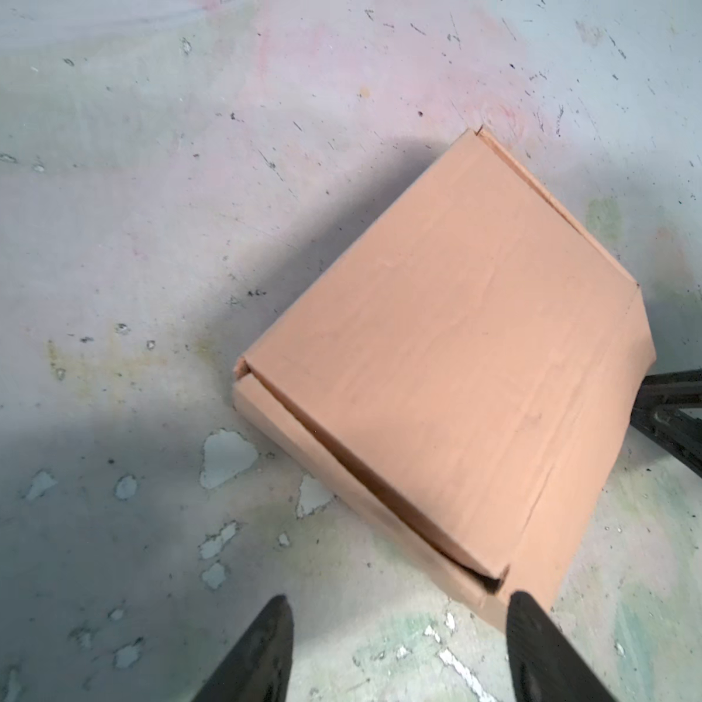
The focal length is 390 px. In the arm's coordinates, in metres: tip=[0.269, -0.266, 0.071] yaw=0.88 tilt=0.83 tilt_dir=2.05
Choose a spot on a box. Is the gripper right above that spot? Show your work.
Box: at (445, 376)
Going straight down, the gripper lands at: (328, 573)
Offset right in the image: about 0.027 m
Offset up in the image: about 0.063 m
Image right, in the arm's axes = (cos(yaw), sin(yaw)) = (cos(0.88), sin(0.88)) = (0.637, 0.771)
Image up, in the arm's axes = (-sin(yaw), cos(yaw)) = (-0.771, 0.637)
Move = offset right * image right + offset up * image up = 0.027 * (0.637, 0.771) + 0.063 * (-0.771, 0.637) = (-0.031, 0.061) m
Goal = tip + move = (0.269, -0.266) + (-0.031, 0.061) = (0.238, -0.205) m
Distance to move = sqrt((-0.031)^2 + 0.061^2) = 0.068 m
Lined up (within 0.02 m)? 0.068 >= 0.02, so no
